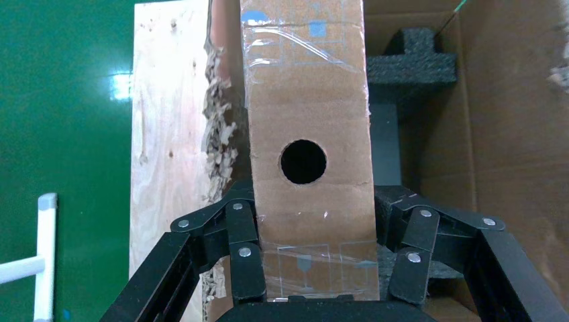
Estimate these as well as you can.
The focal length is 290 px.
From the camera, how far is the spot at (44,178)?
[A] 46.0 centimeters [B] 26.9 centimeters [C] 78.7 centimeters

A

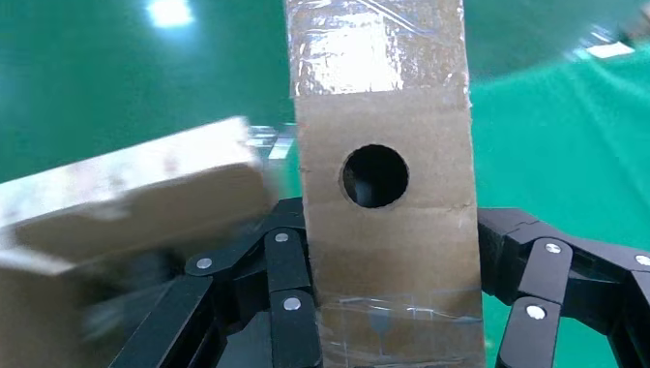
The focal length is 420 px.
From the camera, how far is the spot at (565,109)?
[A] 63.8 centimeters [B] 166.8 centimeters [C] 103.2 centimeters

A

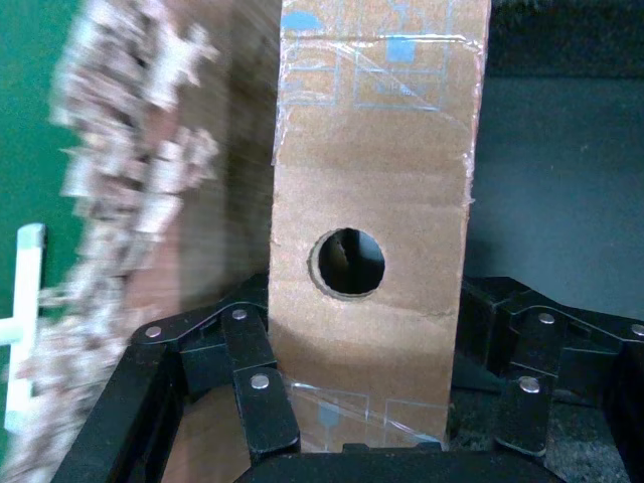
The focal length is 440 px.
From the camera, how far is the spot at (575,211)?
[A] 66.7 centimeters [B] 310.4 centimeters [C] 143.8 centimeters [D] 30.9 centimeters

D

